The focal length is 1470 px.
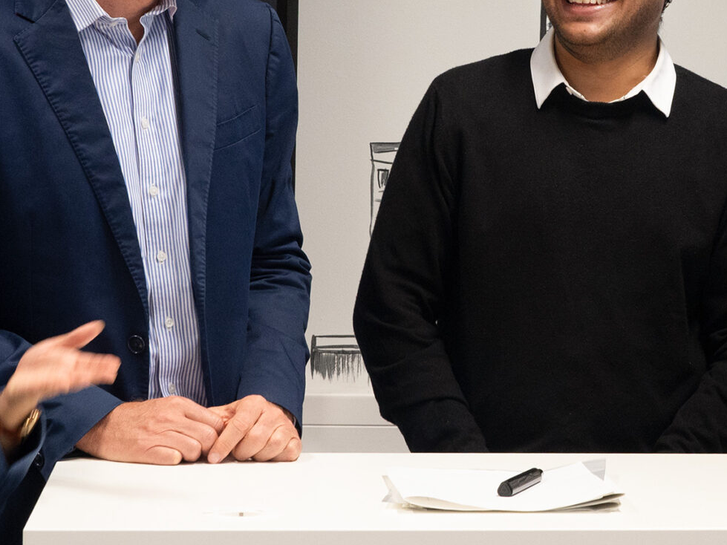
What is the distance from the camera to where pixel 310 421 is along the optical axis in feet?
11.3

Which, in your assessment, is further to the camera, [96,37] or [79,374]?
[96,37]

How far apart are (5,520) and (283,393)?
467 mm

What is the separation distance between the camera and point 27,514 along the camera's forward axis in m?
2.20

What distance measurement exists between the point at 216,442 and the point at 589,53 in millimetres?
1081

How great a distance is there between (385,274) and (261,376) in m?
0.38

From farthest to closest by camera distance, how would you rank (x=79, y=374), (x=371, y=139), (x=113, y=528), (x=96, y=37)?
(x=371, y=139), (x=96, y=37), (x=79, y=374), (x=113, y=528)

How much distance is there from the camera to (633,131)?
2699mm

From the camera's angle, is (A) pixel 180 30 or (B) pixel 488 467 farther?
(A) pixel 180 30

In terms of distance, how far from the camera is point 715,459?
7.04ft

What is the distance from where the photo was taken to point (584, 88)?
2.74m

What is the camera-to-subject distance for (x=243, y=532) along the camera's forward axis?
1.67 m

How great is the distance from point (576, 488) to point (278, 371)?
29.3 inches

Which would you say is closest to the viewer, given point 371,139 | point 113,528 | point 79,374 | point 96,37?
point 113,528

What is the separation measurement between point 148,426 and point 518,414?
787mm

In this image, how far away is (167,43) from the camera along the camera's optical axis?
2.45 metres

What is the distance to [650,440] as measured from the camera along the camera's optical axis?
2.63m

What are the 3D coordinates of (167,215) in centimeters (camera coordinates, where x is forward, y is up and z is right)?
(239, 9, -31)

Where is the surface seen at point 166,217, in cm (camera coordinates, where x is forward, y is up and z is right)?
(239, 9, -31)

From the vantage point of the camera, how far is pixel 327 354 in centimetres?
346

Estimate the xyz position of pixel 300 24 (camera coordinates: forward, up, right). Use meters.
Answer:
(3.36, 0.57, -0.14)

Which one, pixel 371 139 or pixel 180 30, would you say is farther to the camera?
pixel 371 139

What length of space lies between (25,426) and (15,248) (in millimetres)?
320
